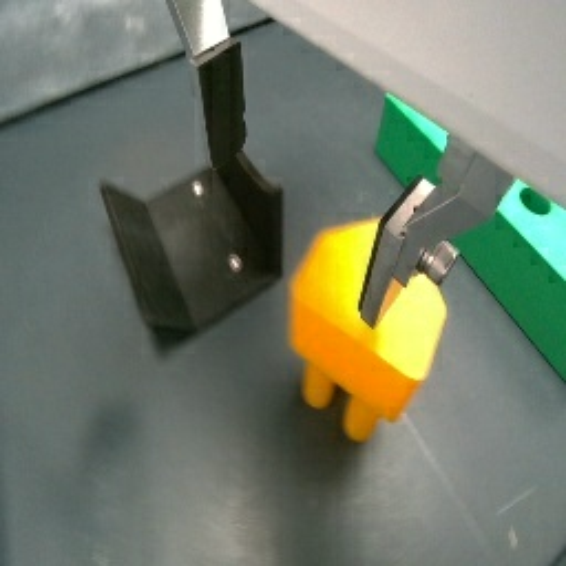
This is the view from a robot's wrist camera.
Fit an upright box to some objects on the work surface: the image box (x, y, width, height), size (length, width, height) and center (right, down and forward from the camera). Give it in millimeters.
1. black bracket: [102, 40, 181, 292], [119, 103, 150], [-74, -60, 232] mm

